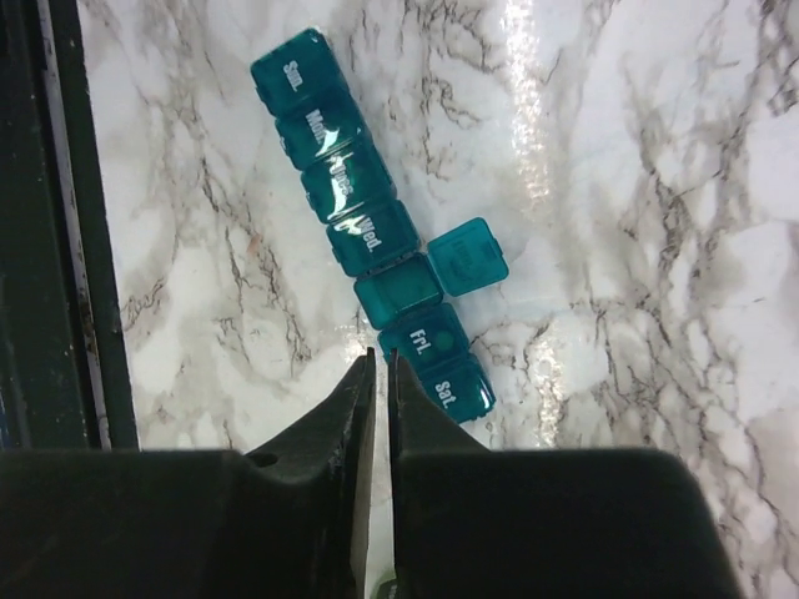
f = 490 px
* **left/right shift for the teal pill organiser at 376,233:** Left 0.6 centimeters
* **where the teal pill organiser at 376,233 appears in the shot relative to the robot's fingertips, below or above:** Above
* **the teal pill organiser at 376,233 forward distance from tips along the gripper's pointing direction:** 9.4 centimeters
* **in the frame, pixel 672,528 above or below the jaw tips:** Below
